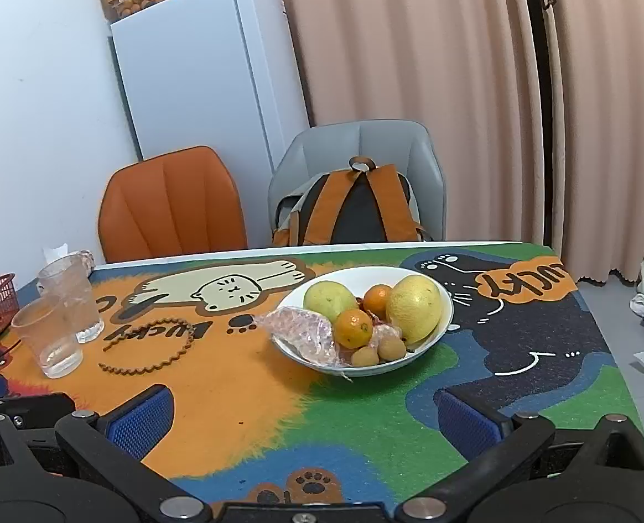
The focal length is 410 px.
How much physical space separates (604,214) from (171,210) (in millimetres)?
1771

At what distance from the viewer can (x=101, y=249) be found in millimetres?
1202

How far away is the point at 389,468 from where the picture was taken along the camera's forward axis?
1.008ft

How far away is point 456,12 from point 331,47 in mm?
530

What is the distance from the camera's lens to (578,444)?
73mm

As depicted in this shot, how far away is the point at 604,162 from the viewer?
4.672 ft

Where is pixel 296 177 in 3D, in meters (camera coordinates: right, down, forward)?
(-0.067, -0.225, 1.090)

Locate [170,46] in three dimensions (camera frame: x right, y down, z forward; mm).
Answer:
(-489, -725, 1172)

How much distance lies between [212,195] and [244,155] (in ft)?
0.575

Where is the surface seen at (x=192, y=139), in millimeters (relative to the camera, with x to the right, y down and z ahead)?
(-433, -420, 1308)

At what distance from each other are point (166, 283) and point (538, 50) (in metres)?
1.592

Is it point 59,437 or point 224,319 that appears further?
point 224,319

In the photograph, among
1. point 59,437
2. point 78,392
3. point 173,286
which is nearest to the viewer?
point 59,437

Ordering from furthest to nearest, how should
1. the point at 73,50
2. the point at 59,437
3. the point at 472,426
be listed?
the point at 73,50 → the point at 472,426 → the point at 59,437

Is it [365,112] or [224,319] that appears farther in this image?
[365,112]

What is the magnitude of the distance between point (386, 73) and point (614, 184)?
109.9 cm

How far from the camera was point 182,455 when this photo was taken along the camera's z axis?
347 mm

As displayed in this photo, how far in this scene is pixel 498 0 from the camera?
1.251 metres

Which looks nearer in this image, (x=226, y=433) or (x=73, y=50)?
(x=226, y=433)

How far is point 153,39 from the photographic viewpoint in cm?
116.6

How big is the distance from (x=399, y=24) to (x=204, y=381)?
5.000ft

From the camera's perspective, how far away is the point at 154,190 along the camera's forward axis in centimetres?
127.3

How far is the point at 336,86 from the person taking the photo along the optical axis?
160.0 centimetres
